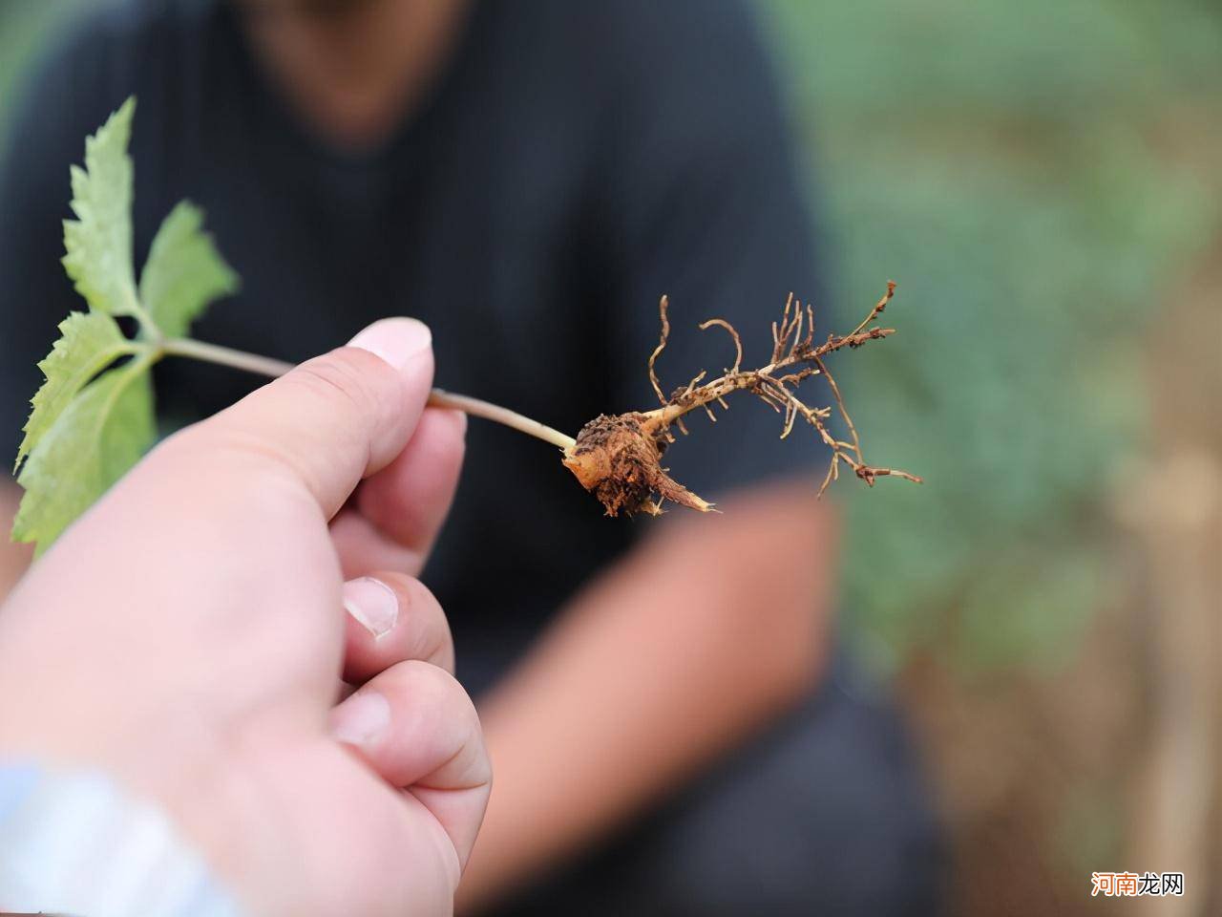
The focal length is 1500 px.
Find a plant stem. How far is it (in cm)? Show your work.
Pixel: (435, 396)
Opposite edges: (164, 341), (571, 437)
Size in the image = √((571 - 164)² + (437 - 341)²) = 418 px
Physical size ≈ 7.7 cm
Distance from the camera = focal length · physical size / size in the image = 1500 · 7.7 / 418 = 27.6 cm
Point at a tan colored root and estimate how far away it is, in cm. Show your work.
Pixel: (773, 383)
Opposite edges: (576, 474), (894, 331)
Size in the image = √((894 - 576)² + (474 - 331)²) = 349 px
Physical size ≈ 6.3 cm
Distance from the camera = focal length · physical size / size in the image = 1500 · 6.3 / 349 = 27.1 cm
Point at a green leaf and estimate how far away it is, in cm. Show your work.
Pixel: (103, 221)
Opposite edges: (100, 310), (130, 98)
Size in the image = √((130 - 100)² + (310 - 98)²) = 214 px
Physical size ≈ 3.8 cm
Distance from the camera = focal length · physical size / size in the image = 1500 · 3.8 / 214 = 26.6 cm
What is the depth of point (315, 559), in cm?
22.6
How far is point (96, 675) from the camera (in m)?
0.201
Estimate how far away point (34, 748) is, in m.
0.194
